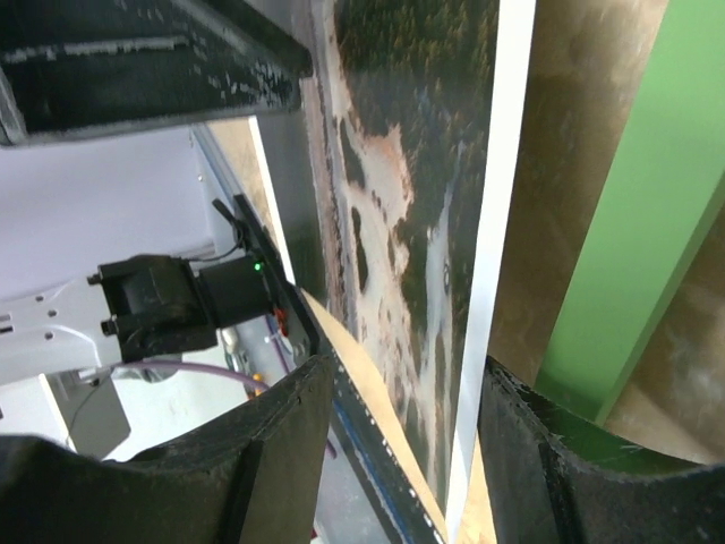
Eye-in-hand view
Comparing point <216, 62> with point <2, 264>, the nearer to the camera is point <216, 62>.
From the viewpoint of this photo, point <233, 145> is 47.6cm away.
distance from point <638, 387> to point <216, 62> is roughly 15.8cm
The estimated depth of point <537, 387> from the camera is 14.0cm.
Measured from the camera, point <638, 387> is 12.9cm away.
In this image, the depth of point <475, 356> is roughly 14.4cm.
